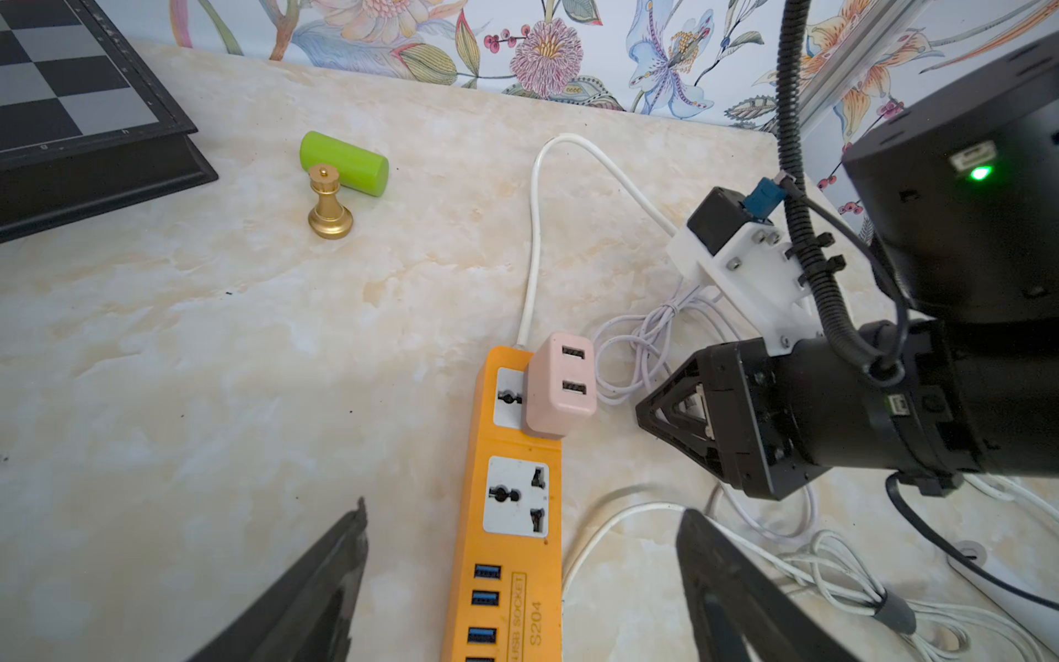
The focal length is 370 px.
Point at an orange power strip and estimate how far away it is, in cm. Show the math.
Position in the image: (516, 447)
Endpoints: (460, 503), (561, 504)
Apparent size = sqrt((561 - 460)^2 + (504 - 503)^2) = 101 px
Actual size: about 5.1 cm
Depth = focal length * actual size / apparent size = 370 * 5.1 / 101 = 18.7 cm
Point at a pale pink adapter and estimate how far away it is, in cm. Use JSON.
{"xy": [559, 389], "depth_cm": 17.6}
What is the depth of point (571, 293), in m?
0.313
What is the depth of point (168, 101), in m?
0.241
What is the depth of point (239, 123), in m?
0.302
